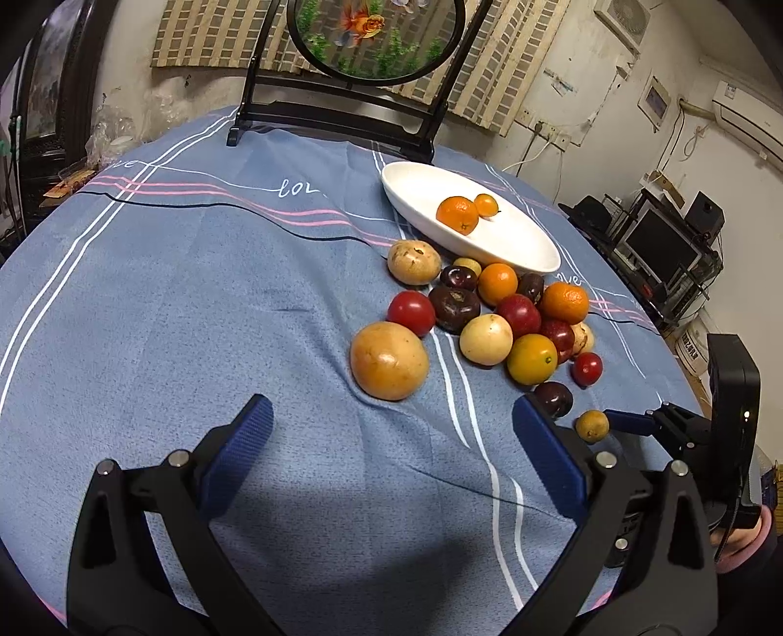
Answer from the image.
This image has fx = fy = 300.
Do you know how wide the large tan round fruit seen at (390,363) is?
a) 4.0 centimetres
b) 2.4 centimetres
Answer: a) 4.0 centimetres
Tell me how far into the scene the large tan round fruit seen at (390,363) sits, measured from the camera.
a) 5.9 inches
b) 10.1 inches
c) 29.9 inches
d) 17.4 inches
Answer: a) 5.9 inches
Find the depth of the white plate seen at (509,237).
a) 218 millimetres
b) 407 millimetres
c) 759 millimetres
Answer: b) 407 millimetres
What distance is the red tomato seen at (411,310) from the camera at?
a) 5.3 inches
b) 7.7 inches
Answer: b) 7.7 inches
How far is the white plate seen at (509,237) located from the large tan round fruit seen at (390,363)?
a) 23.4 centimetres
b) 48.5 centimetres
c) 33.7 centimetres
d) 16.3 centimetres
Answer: c) 33.7 centimetres
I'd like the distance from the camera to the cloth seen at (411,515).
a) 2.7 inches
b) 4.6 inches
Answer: b) 4.6 inches
